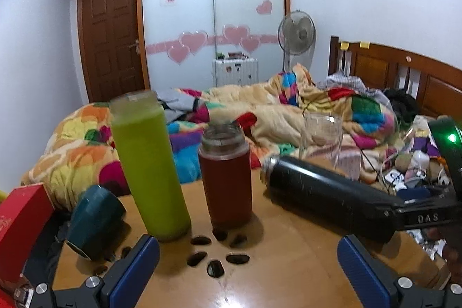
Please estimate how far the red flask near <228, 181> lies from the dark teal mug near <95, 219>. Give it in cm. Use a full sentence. The estimated distance from the dark teal mug near <95, 219> to the red flask near <228, 181> is 17.9 cm.
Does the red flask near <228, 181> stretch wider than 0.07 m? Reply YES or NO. NO
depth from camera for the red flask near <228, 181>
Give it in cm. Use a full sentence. In this image, the depth of the red flask near <228, 181> is roughly 23.7 cm.
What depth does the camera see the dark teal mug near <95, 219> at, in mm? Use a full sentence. In camera coordinates, the dark teal mug near <95, 219> has a depth of 217 mm.
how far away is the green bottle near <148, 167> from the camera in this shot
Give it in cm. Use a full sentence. From the viewpoint of this photo, the green bottle near <148, 167> is 20.4 cm away.
